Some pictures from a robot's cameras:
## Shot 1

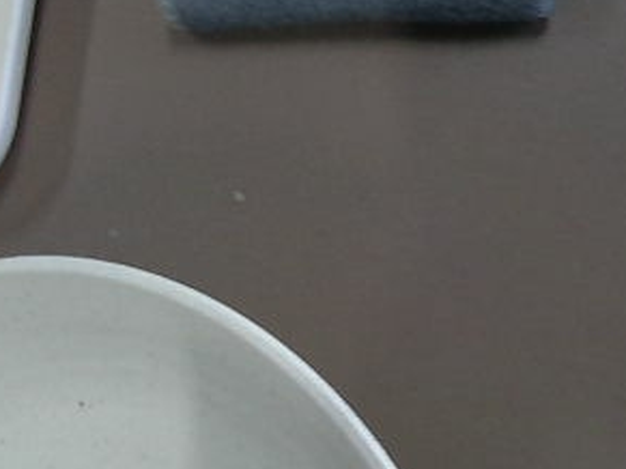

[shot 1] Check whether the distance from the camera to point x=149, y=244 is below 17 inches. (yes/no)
yes
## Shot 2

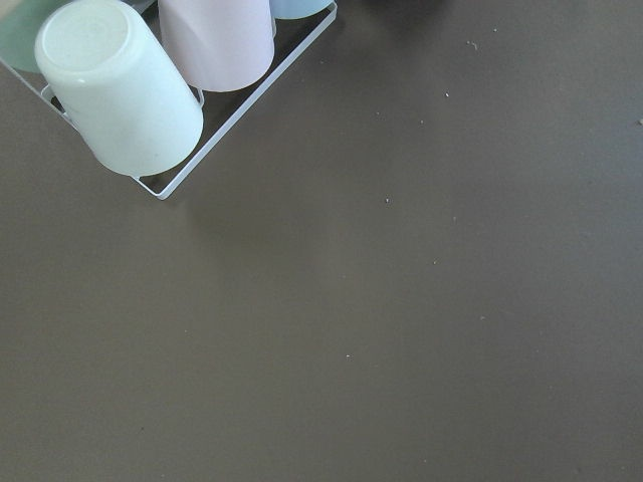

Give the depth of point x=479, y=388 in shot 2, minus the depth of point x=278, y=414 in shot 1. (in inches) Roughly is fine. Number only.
8
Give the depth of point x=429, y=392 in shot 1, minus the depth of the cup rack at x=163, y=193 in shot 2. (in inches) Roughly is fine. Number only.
-4
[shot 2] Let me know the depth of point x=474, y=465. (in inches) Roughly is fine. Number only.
15
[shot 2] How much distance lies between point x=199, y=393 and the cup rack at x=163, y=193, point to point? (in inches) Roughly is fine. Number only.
6
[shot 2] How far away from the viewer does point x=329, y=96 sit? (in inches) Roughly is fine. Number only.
16
